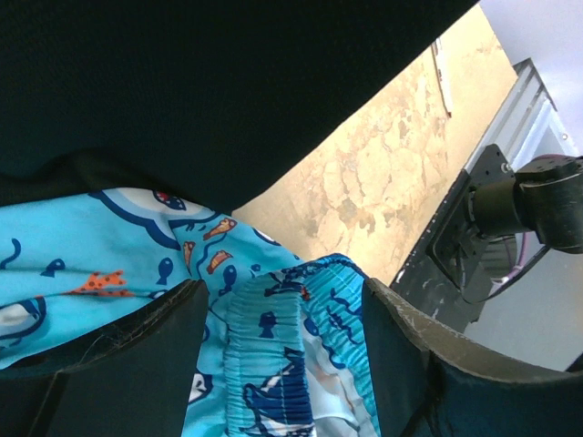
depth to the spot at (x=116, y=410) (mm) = 77
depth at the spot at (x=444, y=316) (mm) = 412
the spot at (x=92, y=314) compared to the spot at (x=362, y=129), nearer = spot at (x=92, y=314)
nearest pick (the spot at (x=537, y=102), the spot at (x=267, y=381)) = spot at (x=267, y=381)
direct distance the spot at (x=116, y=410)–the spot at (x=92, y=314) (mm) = 137
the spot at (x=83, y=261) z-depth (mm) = 201
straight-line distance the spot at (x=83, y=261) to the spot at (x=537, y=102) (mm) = 653
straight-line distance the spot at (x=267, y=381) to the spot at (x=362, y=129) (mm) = 286
